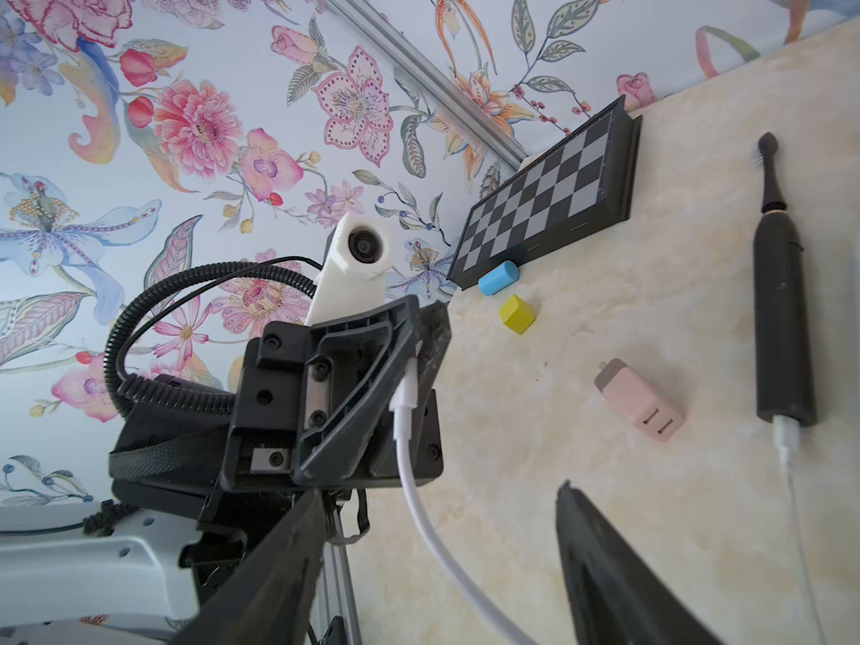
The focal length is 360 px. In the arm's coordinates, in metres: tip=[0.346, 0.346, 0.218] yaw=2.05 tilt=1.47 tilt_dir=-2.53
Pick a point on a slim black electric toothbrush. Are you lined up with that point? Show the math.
Slim black electric toothbrush: pixel (781, 313)
Going straight down, the gripper lands: below the picture
Gap right in the picture ≈ 0.100 m
Gap up in the picture ≈ 0.127 m
Picture right, in the arm's axes = (cos(yaw), sin(yaw)) = (cos(2.05), sin(2.05)) = (-0.461, 0.887)
Picture up, in the arm's axes = (-sin(yaw), cos(yaw)) = (-0.887, -0.461)
Move = gap right × picture right + gap up × picture up = 0.100 × (-0.461, 0.887) + 0.127 × (-0.887, -0.461) = (-0.159, 0.030) m
Goal = tip + move = (0.346, 0.346) + (-0.159, 0.030) = (0.187, 0.376) m
Length of the move = √((-0.159)² + 0.030²) = 0.162 m
Lined up (within 0.02 m)? 0.162 ≥ 0.02, so no
